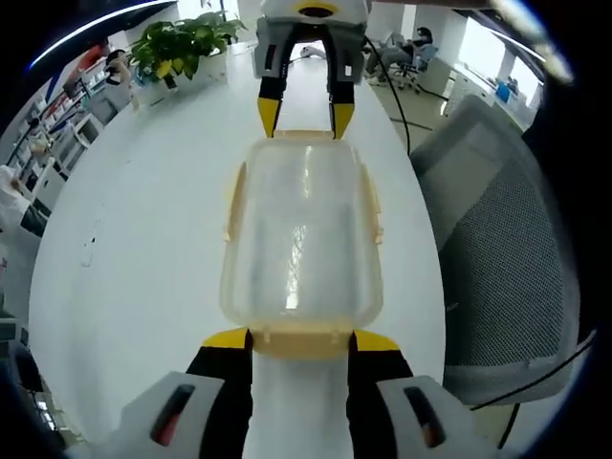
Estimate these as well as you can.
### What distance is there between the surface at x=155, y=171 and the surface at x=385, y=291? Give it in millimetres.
431

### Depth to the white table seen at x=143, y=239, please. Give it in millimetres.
237

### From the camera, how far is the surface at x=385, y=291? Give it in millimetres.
205

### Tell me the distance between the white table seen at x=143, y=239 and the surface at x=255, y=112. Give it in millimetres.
331

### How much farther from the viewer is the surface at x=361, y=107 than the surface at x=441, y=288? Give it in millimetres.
176

